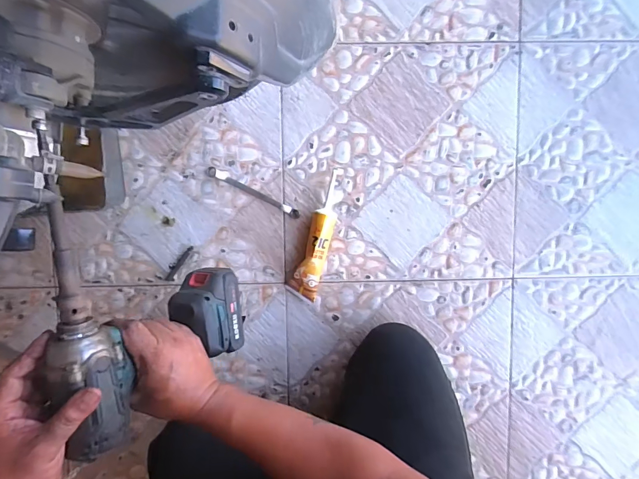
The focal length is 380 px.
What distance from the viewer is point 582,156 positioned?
0.663 m

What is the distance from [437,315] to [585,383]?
310mm

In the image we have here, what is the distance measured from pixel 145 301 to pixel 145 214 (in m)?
0.152

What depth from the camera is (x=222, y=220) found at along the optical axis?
0.665 m

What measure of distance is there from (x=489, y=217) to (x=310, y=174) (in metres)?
0.320

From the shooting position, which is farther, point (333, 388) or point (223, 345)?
point (333, 388)

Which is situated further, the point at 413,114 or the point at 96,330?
the point at 413,114

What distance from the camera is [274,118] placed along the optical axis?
2.124ft

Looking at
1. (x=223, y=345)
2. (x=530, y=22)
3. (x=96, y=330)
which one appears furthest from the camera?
(x=530, y=22)

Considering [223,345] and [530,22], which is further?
[530,22]

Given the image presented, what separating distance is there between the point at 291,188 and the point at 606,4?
0.606 metres

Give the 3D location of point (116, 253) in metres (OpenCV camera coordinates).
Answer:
(-0.353, 0.024, 0.666)

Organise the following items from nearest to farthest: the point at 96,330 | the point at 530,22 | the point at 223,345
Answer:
the point at 96,330, the point at 223,345, the point at 530,22

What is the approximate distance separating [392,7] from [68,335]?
0.651 metres

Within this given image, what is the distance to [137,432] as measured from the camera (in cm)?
68.2

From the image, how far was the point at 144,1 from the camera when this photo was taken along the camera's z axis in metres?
0.211

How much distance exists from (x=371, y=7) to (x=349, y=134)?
0.680ft

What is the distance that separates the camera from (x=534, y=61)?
2.115 feet

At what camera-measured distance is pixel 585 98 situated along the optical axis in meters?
0.646

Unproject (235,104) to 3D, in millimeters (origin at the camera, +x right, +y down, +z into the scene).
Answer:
(-142, -227, 646)

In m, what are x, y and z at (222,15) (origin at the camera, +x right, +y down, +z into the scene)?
(-0.060, -0.139, 0.239)

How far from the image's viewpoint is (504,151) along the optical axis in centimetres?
65.6

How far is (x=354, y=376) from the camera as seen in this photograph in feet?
1.968
